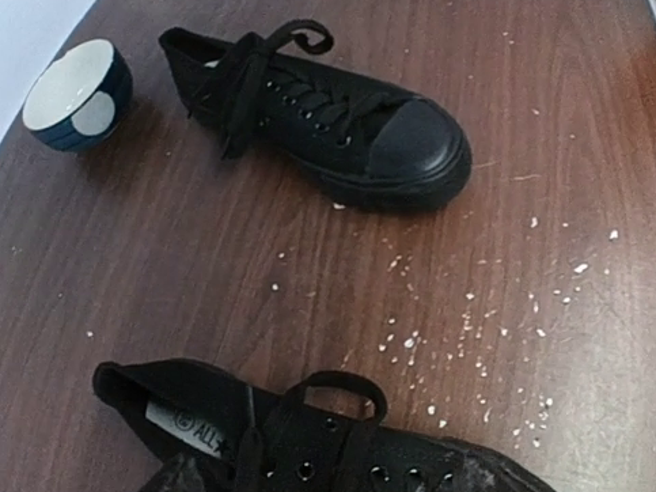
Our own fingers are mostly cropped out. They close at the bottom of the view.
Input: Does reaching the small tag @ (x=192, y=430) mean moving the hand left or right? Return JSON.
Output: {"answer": "left"}
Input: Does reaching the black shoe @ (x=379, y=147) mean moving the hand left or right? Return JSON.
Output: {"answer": "right"}
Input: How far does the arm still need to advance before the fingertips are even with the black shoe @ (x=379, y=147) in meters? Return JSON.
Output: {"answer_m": 0.198}
